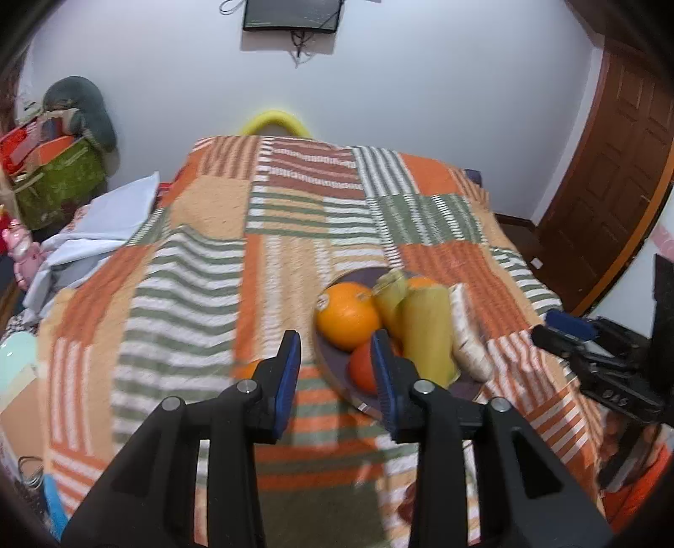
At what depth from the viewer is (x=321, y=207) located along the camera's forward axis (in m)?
0.409

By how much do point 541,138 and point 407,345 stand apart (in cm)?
200.1

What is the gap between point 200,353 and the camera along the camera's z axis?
20.4 cm

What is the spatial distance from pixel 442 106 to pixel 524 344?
51.07 inches

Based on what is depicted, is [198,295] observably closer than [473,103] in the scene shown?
Yes

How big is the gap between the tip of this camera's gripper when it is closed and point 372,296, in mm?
98

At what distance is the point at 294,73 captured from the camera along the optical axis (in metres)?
0.891

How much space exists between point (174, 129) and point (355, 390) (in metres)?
1.351

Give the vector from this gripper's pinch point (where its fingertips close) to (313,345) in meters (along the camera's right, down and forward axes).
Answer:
(-0.022, 0.030, 0.093)

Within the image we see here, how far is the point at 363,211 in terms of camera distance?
0.425 meters

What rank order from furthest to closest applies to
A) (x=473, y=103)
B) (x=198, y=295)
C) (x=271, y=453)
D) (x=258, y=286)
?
(x=473, y=103), (x=258, y=286), (x=198, y=295), (x=271, y=453)

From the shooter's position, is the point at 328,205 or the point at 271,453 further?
the point at 328,205

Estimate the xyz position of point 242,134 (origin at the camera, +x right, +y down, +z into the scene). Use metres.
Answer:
(-0.449, -0.648, 1.035)

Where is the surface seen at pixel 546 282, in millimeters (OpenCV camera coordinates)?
(1418, 71, 1345)

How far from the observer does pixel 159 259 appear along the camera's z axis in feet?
0.790

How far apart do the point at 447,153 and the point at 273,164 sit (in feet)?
4.136

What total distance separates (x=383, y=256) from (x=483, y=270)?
0.171m

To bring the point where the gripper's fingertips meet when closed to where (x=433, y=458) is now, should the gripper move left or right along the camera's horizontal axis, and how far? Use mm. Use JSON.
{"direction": "right", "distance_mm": 23}

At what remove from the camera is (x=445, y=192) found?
47.3 cm

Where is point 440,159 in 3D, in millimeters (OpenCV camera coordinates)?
(594, -654, 1329)

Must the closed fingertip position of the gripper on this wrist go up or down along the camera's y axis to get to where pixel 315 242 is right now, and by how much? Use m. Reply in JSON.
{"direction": "up", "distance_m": 0.076}

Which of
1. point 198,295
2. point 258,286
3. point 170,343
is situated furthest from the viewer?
point 258,286

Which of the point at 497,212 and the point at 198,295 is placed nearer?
the point at 198,295

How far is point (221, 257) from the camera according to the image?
0.974ft

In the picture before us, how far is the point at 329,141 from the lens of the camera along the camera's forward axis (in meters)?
1.175

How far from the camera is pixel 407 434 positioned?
2.45 inches

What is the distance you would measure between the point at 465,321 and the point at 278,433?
19.3cm
